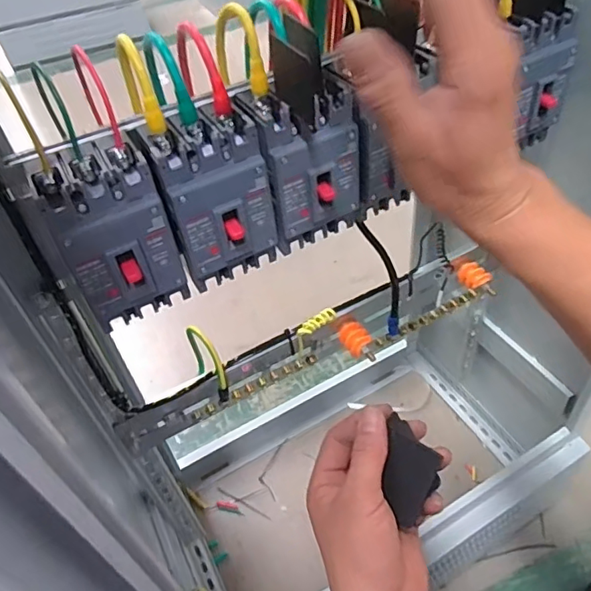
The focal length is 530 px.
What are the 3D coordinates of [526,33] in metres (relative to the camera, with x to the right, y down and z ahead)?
(0.202, -0.231, 0.459)

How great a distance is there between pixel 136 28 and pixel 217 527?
2422 millimetres

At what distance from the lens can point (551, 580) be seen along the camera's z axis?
83.5cm

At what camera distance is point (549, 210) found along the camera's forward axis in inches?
11.81

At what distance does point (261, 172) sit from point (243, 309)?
0.878 metres

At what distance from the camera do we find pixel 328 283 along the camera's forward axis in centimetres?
135.3

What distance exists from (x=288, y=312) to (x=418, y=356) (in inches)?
13.57

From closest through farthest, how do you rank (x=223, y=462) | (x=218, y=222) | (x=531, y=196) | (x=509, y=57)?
(x=509, y=57) < (x=531, y=196) < (x=218, y=222) < (x=223, y=462)

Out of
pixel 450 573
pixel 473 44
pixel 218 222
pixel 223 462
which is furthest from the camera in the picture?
pixel 223 462

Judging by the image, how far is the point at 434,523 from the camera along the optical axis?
728 mm

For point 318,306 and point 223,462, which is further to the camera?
point 318,306

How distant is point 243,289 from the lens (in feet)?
4.144

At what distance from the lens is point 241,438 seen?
1021mm

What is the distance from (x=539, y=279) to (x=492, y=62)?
0.126m

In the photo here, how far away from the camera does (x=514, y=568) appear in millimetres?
850

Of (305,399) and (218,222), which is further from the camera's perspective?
(305,399)

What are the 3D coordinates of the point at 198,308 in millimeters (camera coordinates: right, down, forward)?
(-220, 27, 1208)

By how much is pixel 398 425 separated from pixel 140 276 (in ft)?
0.709

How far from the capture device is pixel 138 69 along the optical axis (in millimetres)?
350

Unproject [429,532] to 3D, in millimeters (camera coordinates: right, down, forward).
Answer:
(181, 318, 723)

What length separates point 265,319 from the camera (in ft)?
4.243

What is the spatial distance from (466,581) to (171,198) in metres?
0.780

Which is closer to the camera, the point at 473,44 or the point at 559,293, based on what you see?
the point at 473,44
